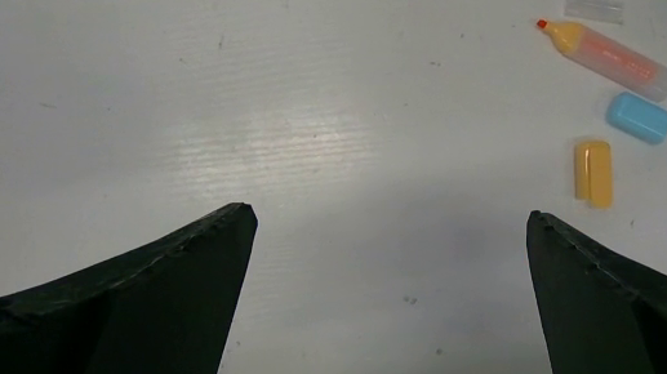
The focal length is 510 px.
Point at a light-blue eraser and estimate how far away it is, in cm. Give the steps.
Position in the image: (632, 115)
Opposite edges: (631, 135), (647, 102)
Apparent span = sqrt((647 - 631)^2 + (135 - 102)^2) = 37 px
Physical span: about 2.4 cm
Distance = focal length * physical span / apparent span = 510 * 2.4 / 37 = 33.1 cm
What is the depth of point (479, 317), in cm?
34.3
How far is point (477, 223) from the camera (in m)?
0.345
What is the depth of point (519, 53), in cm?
35.1
